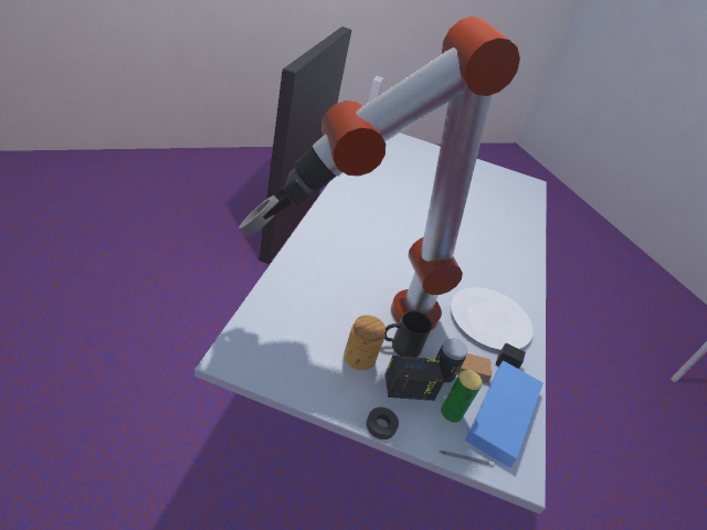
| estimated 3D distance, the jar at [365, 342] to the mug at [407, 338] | 0.4 ft |
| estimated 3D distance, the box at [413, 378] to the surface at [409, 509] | 2.7 ft |
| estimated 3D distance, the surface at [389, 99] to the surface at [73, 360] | 5.3 ft |
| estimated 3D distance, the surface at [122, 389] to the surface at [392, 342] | 3.7 ft |
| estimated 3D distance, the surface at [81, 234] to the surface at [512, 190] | 6.4 ft |
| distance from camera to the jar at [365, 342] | 3.9 ft |
